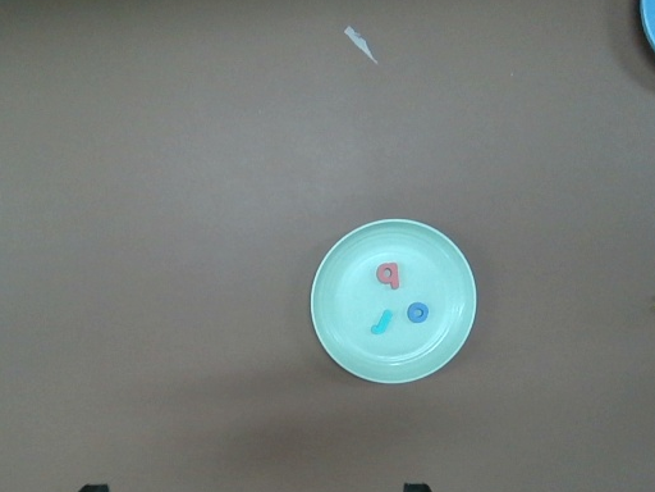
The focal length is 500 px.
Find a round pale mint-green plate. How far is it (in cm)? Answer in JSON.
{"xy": [380, 346], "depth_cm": 61.9}
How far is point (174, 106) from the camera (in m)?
0.60
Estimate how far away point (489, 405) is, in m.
0.63
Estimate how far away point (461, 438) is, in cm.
63.7
